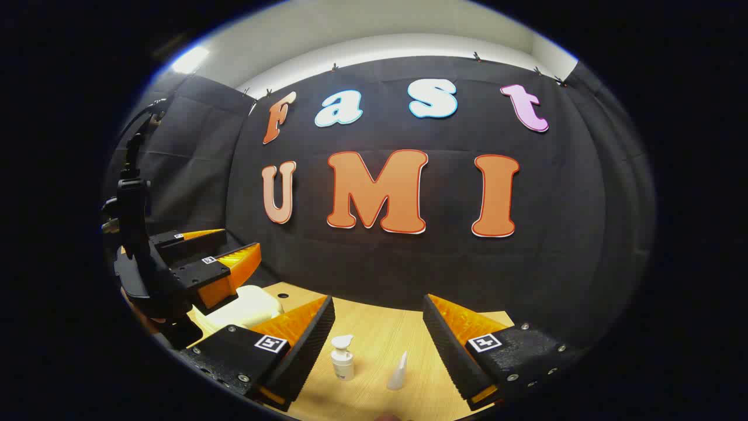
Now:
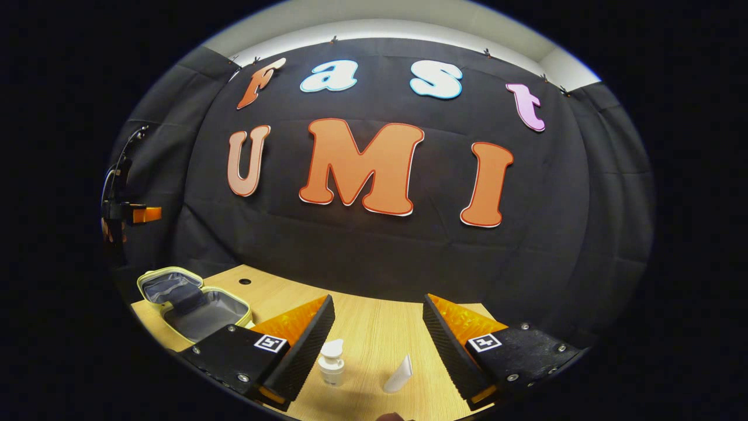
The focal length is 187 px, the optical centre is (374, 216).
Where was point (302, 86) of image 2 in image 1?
[317, 121]
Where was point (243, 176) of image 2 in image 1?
[278, 206]
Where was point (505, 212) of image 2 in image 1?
[518, 220]
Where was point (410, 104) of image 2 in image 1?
[412, 128]
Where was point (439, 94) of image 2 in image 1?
[437, 114]
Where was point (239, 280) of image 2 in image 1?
[278, 295]
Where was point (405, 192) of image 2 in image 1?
[417, 212]
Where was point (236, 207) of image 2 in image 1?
[274, 232]
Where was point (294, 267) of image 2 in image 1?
[328, 282]
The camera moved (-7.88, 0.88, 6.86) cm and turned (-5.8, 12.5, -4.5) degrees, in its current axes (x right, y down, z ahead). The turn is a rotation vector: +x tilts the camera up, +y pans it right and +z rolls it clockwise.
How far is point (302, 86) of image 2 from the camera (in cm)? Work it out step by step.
Match in image 1: (317, 121)
Lens distortion: too large to triangulate
Depth ≈ 51.5 cm
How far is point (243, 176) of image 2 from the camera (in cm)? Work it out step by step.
Match in image 1: (278, 206)
Lens distortion: too large to triangulate
Depth ≈ 58.2 cm
